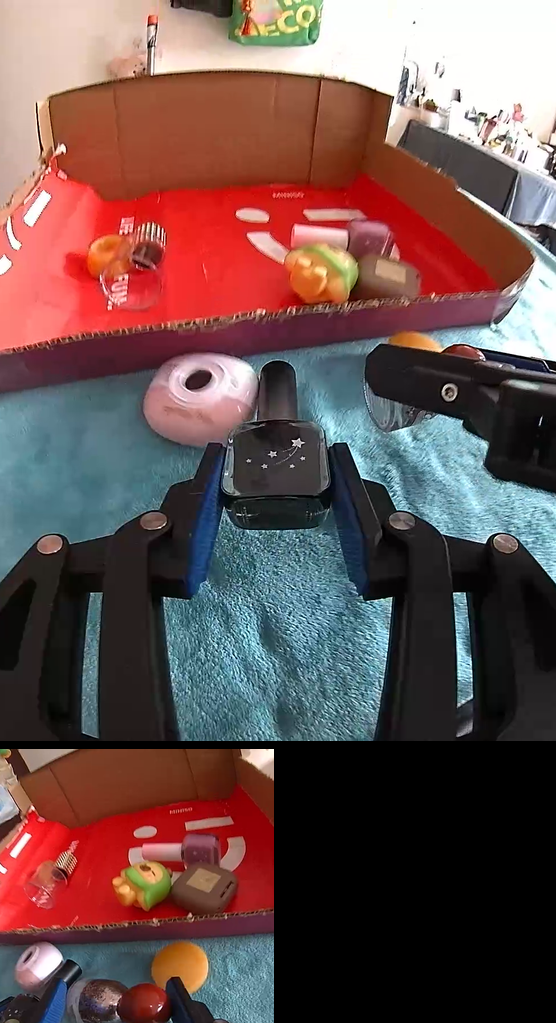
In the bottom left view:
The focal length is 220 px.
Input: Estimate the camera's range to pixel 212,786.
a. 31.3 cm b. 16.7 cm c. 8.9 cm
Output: a
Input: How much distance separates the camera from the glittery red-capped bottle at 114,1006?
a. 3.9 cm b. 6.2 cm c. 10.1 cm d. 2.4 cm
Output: c
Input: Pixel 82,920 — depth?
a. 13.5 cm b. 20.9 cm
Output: b
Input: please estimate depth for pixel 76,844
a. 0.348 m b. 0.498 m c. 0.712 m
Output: a
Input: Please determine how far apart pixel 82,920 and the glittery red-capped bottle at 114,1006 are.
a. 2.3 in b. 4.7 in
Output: b
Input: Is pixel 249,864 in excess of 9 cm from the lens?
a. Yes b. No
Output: a
